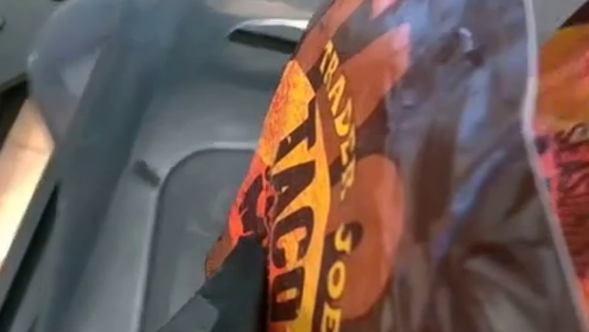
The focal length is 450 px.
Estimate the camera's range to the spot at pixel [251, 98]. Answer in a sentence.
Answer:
The depth of the spot at pixel [251, 98] is 18.2 cm.
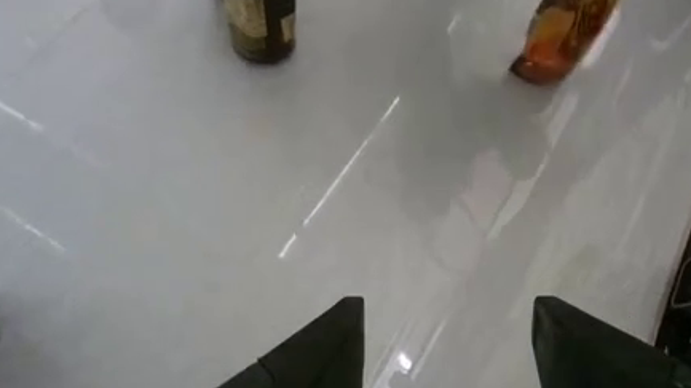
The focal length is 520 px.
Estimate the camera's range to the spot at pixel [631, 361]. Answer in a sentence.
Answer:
The depth of the spot at pixel [631, 361] is 6.9 cm.
